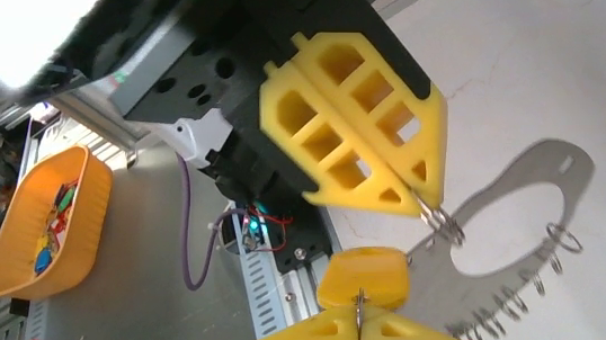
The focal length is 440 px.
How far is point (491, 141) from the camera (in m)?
0.498
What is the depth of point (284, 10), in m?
0.119
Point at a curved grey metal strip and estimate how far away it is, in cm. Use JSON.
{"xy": [452, 300], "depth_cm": 42.9}
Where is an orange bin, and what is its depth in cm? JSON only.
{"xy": [24, 225], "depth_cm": 73.2}
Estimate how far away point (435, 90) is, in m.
0.123
